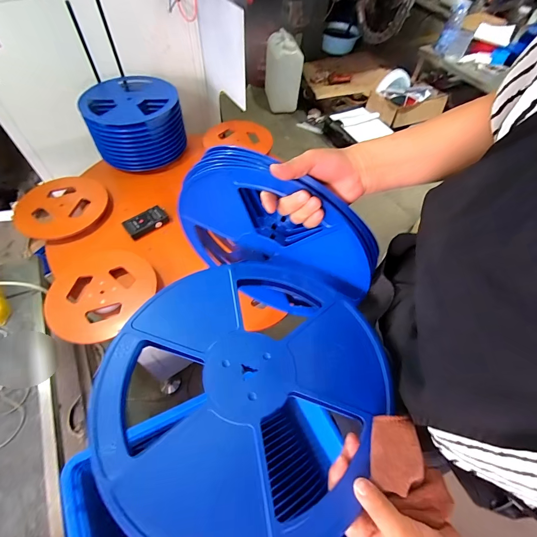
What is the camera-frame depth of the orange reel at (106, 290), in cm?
80.5
